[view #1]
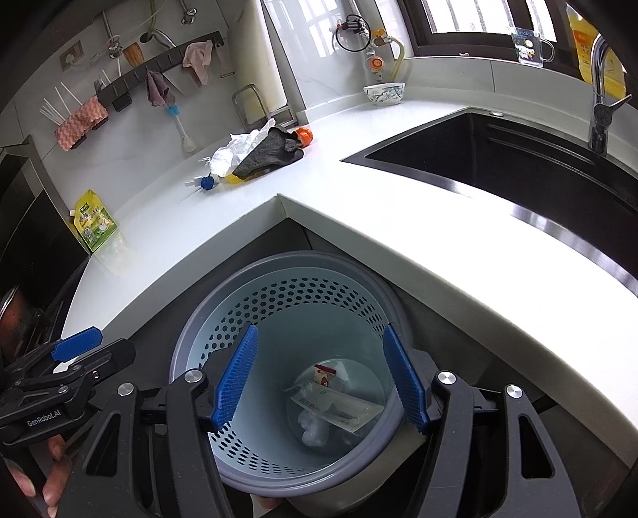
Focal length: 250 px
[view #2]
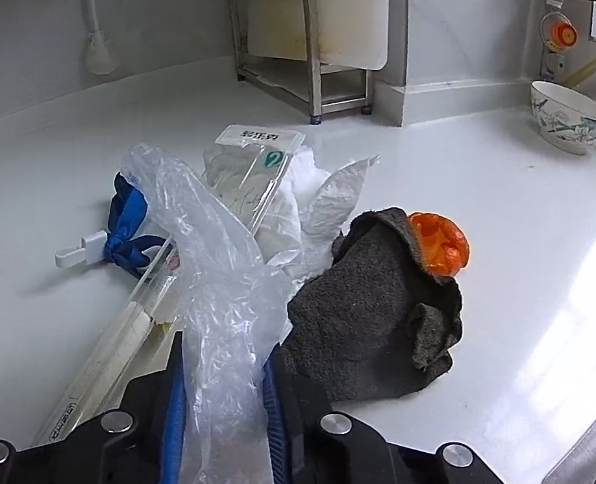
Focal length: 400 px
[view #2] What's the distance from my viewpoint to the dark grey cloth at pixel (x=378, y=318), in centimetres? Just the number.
17.2

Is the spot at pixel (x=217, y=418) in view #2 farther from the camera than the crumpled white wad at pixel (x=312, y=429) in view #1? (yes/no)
no

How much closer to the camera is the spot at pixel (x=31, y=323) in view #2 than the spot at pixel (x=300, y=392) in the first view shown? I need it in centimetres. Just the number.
20.3

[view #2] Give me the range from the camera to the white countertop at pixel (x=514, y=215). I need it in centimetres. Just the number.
29.5

